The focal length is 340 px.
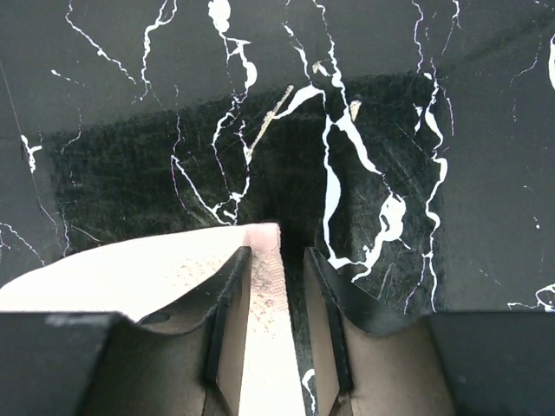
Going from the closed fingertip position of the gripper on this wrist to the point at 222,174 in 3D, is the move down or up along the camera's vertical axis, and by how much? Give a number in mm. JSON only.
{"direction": "up", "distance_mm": 35}

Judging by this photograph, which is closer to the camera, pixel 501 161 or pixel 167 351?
pixel 167 351

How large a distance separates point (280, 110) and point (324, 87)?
20 mm

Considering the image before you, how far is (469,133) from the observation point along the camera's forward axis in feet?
0.46

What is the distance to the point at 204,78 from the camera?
0.14 metres

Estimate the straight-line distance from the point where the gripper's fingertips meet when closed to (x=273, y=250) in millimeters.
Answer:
3

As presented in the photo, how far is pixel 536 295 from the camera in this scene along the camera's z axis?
0.15m

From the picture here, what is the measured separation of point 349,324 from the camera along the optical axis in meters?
0.07

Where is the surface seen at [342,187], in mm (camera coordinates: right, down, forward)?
(27, -10, 146)

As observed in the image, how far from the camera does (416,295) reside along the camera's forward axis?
155mm

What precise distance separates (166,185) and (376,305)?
0.338 feet

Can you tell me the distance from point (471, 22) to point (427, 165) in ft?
0.19

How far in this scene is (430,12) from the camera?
13.2 cm

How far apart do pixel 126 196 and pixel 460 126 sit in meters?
0.15

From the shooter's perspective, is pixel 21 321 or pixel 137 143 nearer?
pixel 21 321

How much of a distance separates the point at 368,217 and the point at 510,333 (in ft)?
0.38

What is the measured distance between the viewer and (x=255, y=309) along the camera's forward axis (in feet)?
0.51

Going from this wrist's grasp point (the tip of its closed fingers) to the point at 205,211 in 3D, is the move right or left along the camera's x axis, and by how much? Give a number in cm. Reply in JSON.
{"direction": "left", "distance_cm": 3.1}

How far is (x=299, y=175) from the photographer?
0.15 meters

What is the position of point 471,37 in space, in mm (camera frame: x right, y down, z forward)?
(76, -69, 134)

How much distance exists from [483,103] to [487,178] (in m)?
0.03

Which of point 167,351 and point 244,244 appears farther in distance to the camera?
point 244,244

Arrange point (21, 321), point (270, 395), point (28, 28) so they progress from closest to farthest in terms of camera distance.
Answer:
point (21, 321) → point (28, 28) → point (270, 395)

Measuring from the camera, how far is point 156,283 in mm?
153

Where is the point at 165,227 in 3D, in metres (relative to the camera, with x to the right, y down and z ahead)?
(-0.052, 0.007, 0.151)

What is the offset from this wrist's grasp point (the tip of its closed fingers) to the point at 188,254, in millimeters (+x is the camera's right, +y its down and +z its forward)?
(-39, 0, 1)

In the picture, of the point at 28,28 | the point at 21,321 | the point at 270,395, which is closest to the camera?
the point at 21,321
